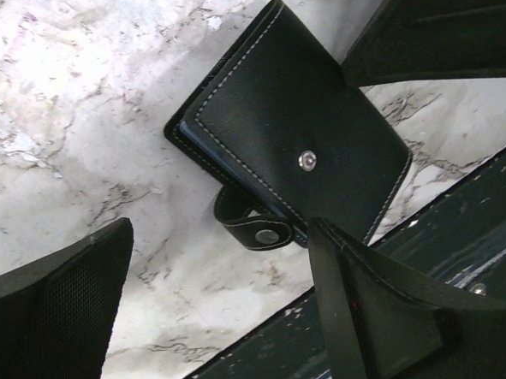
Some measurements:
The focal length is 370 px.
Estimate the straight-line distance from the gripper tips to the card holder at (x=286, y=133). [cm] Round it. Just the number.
5
